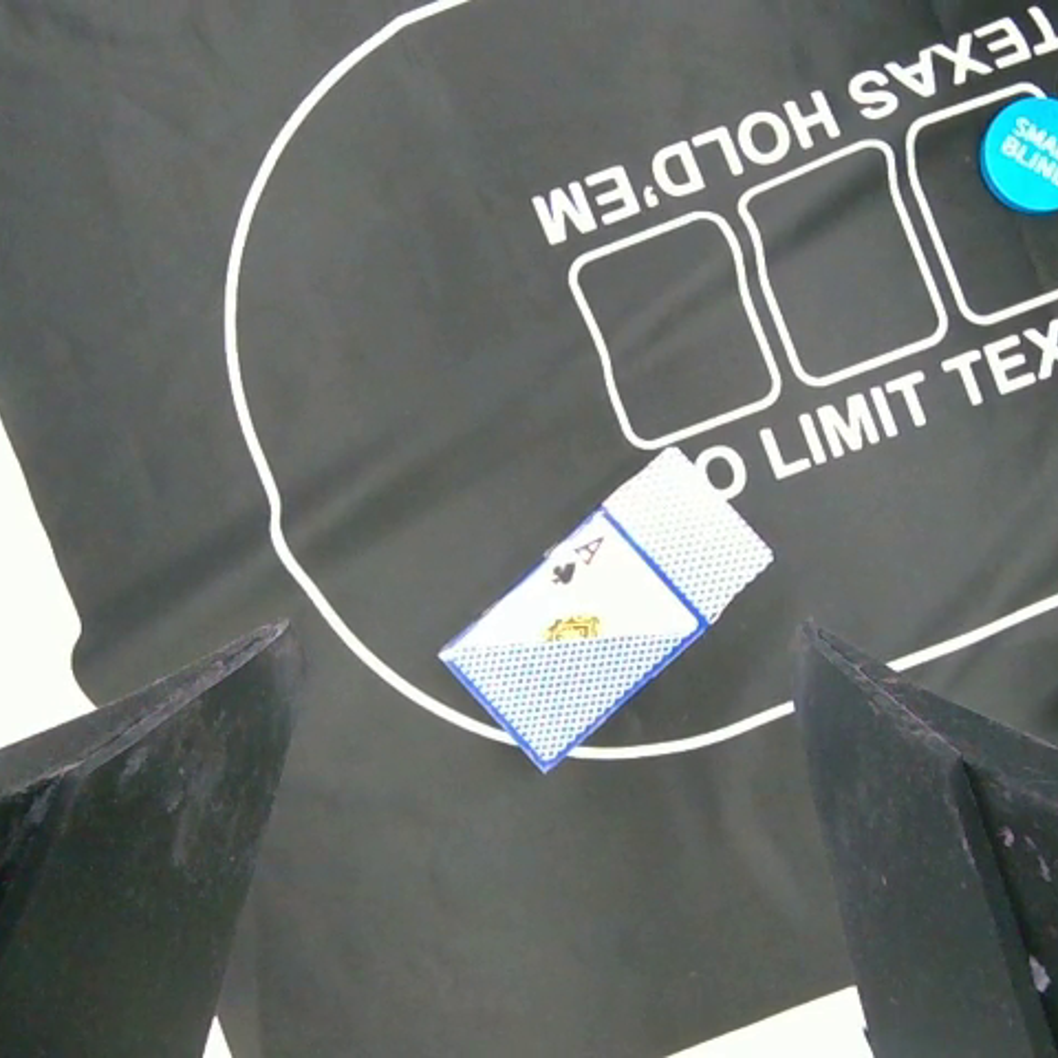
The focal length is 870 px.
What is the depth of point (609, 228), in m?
0.375
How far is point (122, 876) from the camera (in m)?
0.094
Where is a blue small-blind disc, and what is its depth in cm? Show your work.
Pixel: (1039, 144)
Edges: (1039, 100), (1039, 212)
Span in pixels = 212 − 100 = 112 px
Real span ≈ 5.0 cm
Distance from the camera = focal length × real span ÷ span in pixels = 870 × 5.0 ÷ 112 = 38.8 cm
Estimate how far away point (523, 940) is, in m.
0.369
